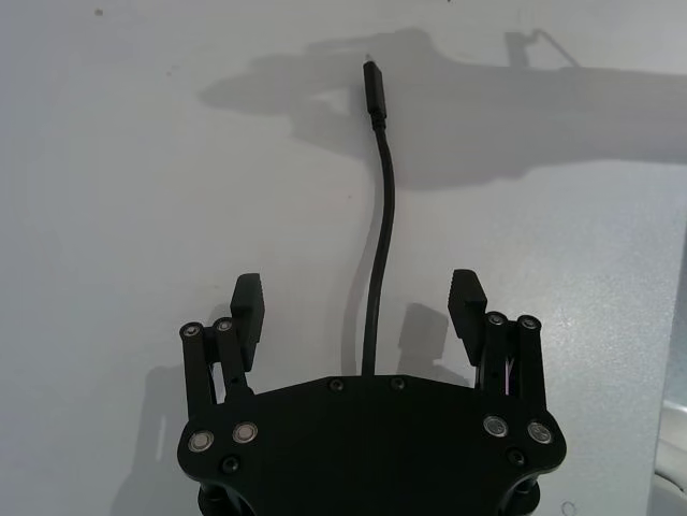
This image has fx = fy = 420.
The surface at column 308, row 257 is at a depth of 20.6 centimetres.
From the lens, the surface at column 38, row 230 is about 21.9 centimetres away.
The distance between the lens and the surface at column 593, row 320 is 18.7 centimetres.
The distance between the camera and the surface at column 106, row 246 comes out to 21.3 centimetres.
Along the camera's viewing axis, the surface at column 574, row 140 is 22.1 centimetres out.
The surface at column 507, row 289 lies at roughly 19.4 centimetres from the camera.
The Euclidean distance from the surface at column 574, row 140 to the surface at column 106, row 246 measures 24.9 centimetres.
